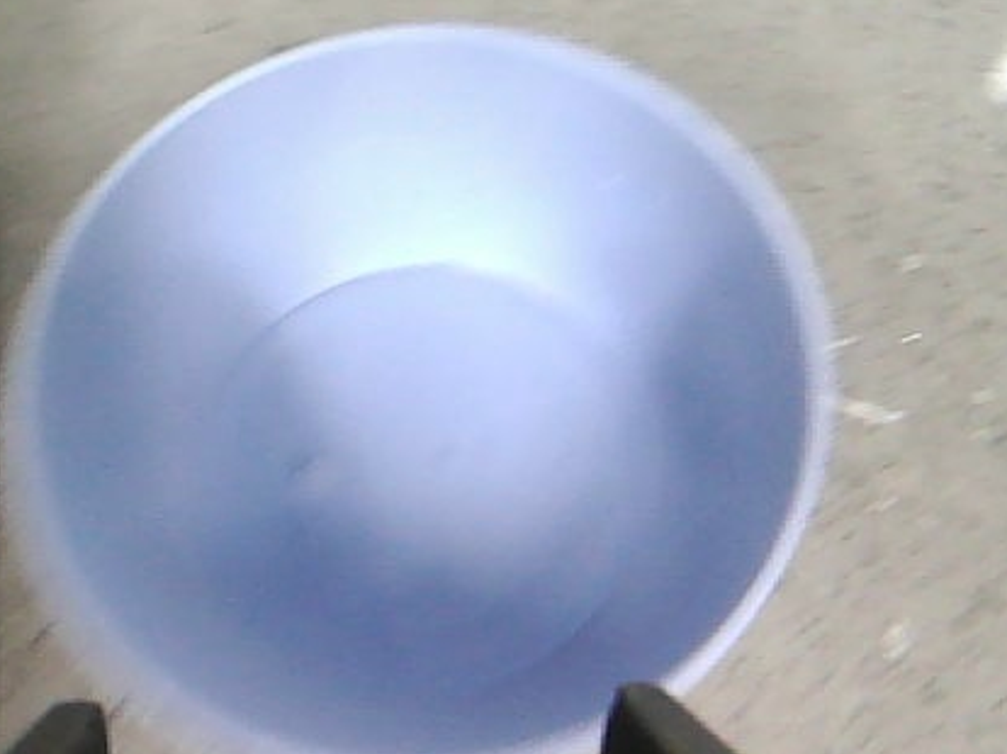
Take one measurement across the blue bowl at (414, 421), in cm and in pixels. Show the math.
Real size ≈ 15.2 cm
Opposite edges: (3, 445), (827, 376)
Size in the image = sqrt((827 - 3)^2 + (445 - 376)^2) = 827 px
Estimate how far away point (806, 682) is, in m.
0.267
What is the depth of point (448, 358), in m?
0.291
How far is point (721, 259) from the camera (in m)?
0.234
